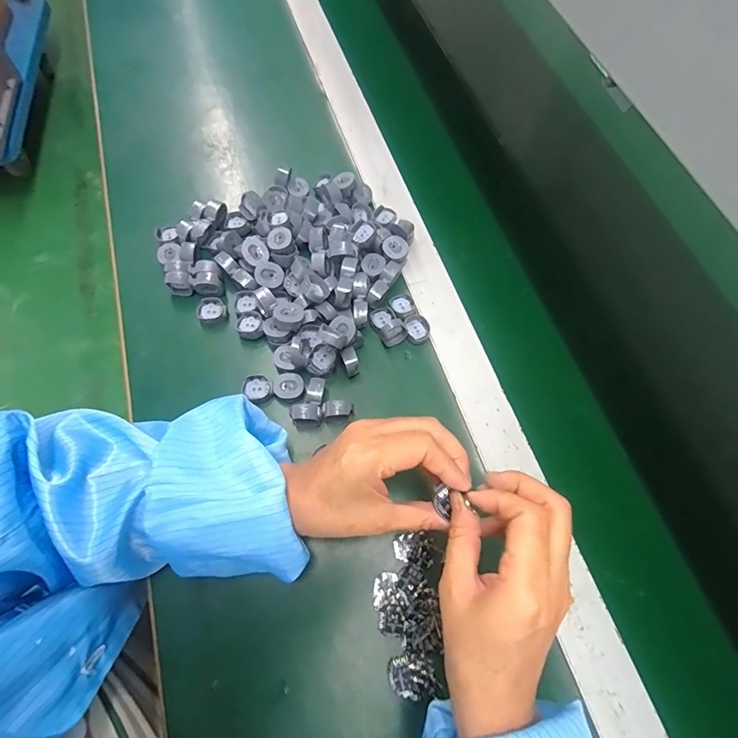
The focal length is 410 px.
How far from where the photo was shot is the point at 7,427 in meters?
0.278

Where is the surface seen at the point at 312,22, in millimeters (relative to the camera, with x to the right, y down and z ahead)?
(-88, -537, 635)

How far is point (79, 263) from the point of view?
129.5cm

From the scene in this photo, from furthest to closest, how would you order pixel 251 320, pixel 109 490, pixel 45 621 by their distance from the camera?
1. pixel 251 320
2. pixel 109 490
3. pixel 45 621

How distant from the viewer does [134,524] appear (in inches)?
11.62

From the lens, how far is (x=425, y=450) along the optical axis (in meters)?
0.258

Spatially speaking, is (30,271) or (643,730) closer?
(643,730)

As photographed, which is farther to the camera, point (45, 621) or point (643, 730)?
point (643, 730)

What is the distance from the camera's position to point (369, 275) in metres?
0.437

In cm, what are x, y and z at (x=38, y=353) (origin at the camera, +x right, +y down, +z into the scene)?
(-96.1, -4.5, 119.2)

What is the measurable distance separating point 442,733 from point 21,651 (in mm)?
243

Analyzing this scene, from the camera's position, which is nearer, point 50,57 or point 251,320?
point 251,320

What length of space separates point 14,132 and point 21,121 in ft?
0.197

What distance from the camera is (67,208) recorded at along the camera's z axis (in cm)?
145.2

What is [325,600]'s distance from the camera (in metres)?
0.333

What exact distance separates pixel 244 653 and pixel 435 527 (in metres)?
0.183

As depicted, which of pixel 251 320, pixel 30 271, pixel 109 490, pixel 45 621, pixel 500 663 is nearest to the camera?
pixel 500 663

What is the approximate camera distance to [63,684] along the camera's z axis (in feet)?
0.773

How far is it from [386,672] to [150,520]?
20.8 cm

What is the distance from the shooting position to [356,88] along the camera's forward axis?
0.569 metres

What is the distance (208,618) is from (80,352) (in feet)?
3.810

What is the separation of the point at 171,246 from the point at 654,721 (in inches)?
23.25

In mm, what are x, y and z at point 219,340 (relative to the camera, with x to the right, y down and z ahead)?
(-151, -29, 414)
